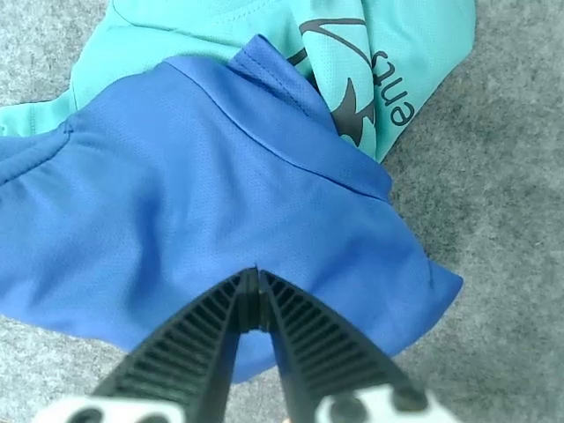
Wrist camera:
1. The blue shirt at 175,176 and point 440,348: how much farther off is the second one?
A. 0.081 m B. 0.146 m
A. 0.081 m
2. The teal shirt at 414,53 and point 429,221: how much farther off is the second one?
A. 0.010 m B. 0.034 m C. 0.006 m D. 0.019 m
B. 0.034 m
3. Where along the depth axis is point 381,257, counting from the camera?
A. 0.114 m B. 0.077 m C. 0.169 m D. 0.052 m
C. 0.169 m
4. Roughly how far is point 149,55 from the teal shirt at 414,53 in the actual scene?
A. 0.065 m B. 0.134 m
B. 0.134 m
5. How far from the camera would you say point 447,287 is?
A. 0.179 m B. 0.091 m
A. 0.179 m
